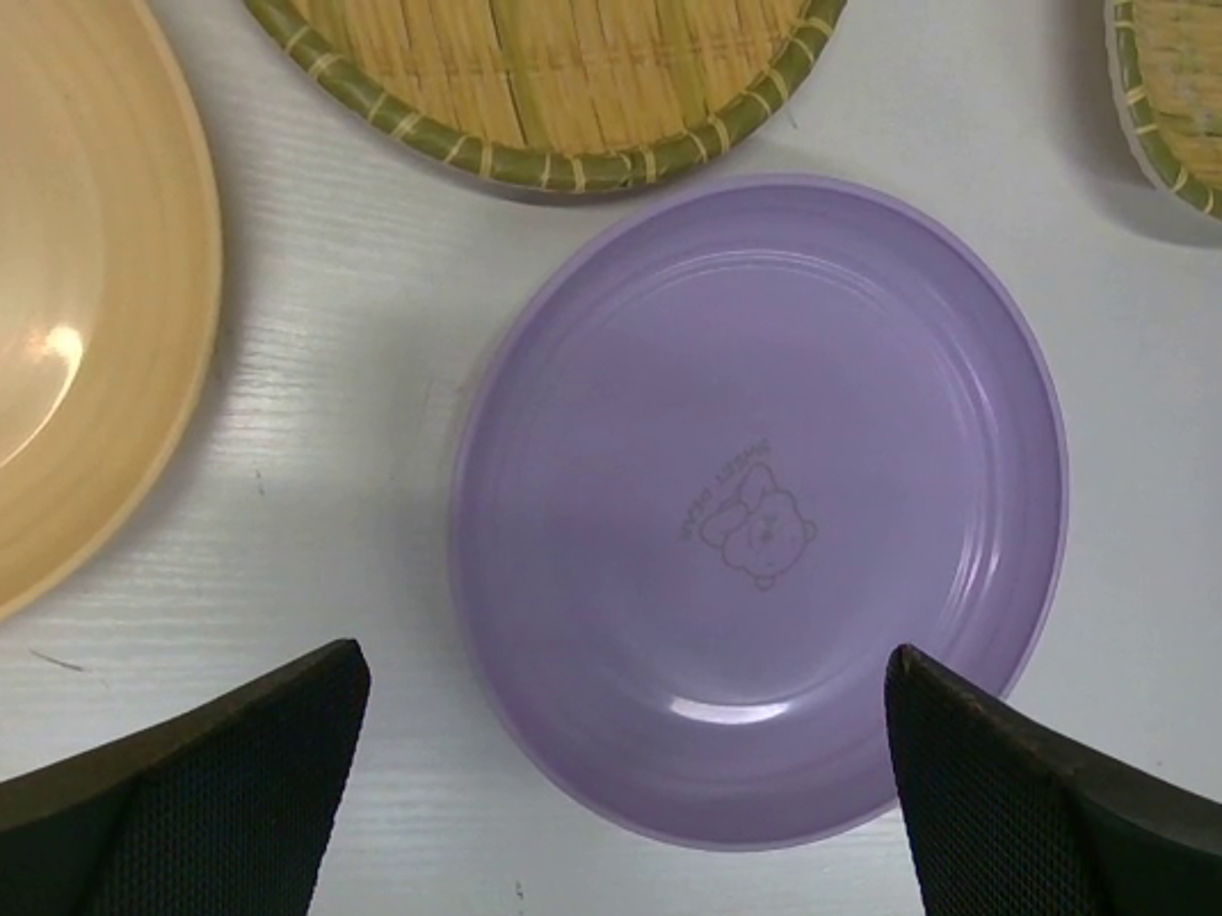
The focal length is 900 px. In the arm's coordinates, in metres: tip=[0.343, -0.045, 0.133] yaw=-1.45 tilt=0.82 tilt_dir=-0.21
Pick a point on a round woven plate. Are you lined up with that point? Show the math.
Round woven plate: at (576, 97)
Going straight down, the gripper lands at: (503, 568)
Gap right in the image ≈ 0.017 m
Gap up in the image ≈ 0.126 m
Image right, in the arm's axes = (cos(yaw), sin(yaw)) = (cos(-1.45), sin(-1.45)) = (0.121, -0.993)
Image up, in the arm's axes = (-sin(yaw), cos(yaw)) = (0.993, 0.121)
Move = gap right × image right + gap up × image up = 0.017 × (0.121, -0.993) + 0.126 × (0.993, 0.121) = (0.127, -0.002) m
Goal = tip + move = (0.343, -0.045) + (0.127, -0.002) = (0.470, -0.047) m
Distance to move = √(0.127² + (-0.002)²) = 0.127 m
Lined up (within 0.02 m)? 0.127 ≥ 0.02, so no
